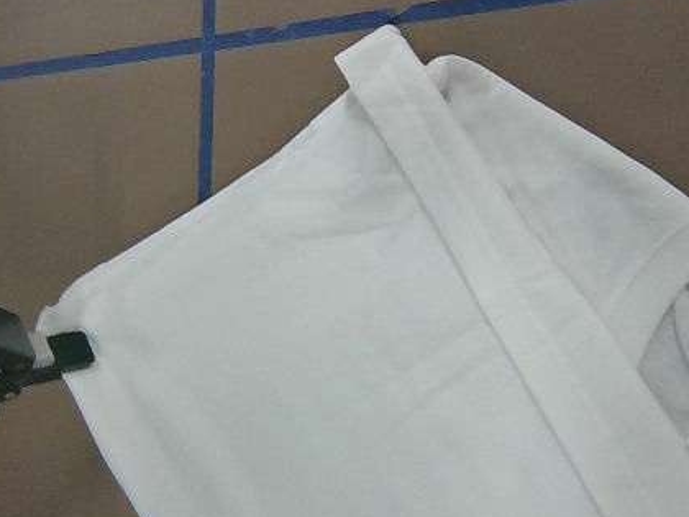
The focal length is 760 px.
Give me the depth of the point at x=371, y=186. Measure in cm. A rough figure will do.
41

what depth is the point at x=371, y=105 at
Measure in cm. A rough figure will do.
41

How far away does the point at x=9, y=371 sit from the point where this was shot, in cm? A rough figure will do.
38

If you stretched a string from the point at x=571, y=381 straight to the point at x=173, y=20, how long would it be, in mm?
328

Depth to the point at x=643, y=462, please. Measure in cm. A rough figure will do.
34

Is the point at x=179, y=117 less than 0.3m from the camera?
No

